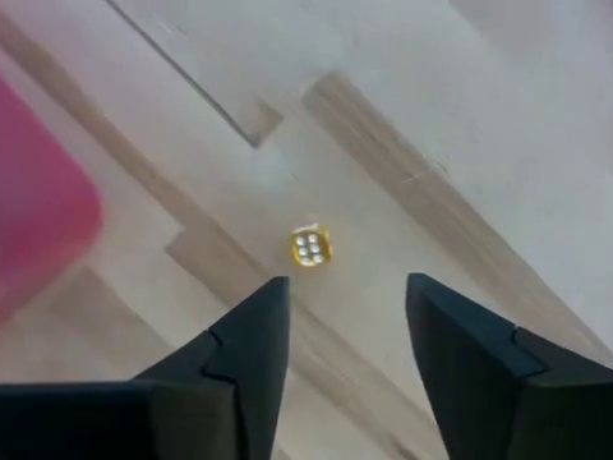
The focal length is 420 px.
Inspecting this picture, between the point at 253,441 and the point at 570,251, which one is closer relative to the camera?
the point at 253,441

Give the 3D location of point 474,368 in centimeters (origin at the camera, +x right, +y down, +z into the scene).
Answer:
(2.8, 2.3, 7.0)

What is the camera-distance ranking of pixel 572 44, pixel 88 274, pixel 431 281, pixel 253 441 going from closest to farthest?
pixel 253 441, pixel 431 281, pixel 572 44, pixel 88 274

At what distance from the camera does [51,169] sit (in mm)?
175

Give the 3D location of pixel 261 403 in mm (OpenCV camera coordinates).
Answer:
(-8, 31, 75)

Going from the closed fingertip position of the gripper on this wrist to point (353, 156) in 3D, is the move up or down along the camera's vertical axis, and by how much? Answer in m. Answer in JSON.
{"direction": "up", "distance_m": 0.047}

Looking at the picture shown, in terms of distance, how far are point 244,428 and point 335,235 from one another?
10.7cm

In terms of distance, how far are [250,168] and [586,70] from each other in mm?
128

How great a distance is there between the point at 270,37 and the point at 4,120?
0.383ft

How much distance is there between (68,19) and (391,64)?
0.128 meters

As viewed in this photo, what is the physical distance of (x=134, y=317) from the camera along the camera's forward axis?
18.3 centimetres

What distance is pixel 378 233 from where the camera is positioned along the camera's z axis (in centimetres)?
16.4

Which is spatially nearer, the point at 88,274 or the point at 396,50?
the point at 396,50

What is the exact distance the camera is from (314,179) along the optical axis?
16.3 centimetres

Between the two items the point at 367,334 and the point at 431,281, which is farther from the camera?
the point at 367,334

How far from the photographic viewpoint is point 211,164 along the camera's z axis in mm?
167

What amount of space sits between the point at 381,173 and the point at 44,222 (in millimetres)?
144

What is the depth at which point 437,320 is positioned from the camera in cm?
8.4

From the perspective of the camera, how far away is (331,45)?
15.4 cm

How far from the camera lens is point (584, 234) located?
15.4cm

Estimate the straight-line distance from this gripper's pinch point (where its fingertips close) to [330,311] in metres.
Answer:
0.065

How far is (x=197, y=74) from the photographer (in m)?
0.162

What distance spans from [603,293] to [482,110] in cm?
8.5

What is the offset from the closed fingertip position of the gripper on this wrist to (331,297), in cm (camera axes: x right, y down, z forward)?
(-0.3, 0.9, 6.2)

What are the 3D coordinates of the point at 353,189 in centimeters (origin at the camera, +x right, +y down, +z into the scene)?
(1.8, -1.6, 16.2)

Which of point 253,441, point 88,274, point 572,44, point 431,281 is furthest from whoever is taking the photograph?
point 88,274

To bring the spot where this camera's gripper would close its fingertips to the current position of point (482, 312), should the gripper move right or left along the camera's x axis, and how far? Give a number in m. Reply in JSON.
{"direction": "right", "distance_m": 0.021}
